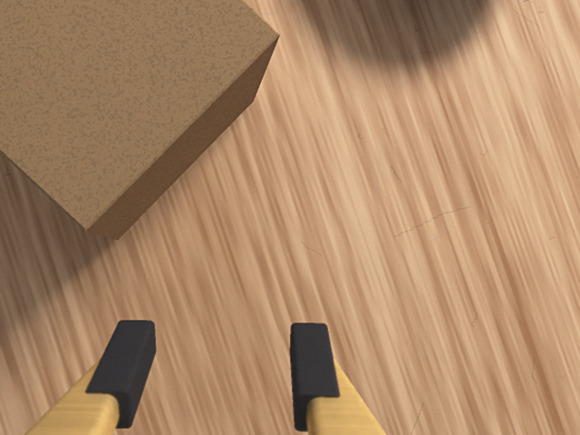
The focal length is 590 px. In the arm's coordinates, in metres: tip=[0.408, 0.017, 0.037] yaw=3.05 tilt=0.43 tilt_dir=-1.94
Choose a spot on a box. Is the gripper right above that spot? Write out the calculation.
Box: pixel (89, 87)
Where the gripper would land: (207, 300)
Gap right in the image ≈ -0.043 m
Gap up in the image ≈ 0.075 m
Image right, in the arm's axes = (cos(yaw), sin(yaw)) = (cos(3.05), sin(3.05)) = (-0.996, 0.091)
Image up, in the arm's axes = (-sin(yaw), cos(yaw)) = (-0.091, -0.996)
Move = gap right × image right + gap up × image up = -0.043 × (-0.996, 0.091) + 0.075 × (-0.091, -0.996) = (0.036, -0.079) m
Goal = tip + move = (0.408, 0.017) + (0.036, -0.079) = (0.444, -0.062) m
Distance to move = √(0.036² + (-0.079)²) = 0.087 m
Lined up (within 0.02 m)? 0.087 ≥ 0.02, so no
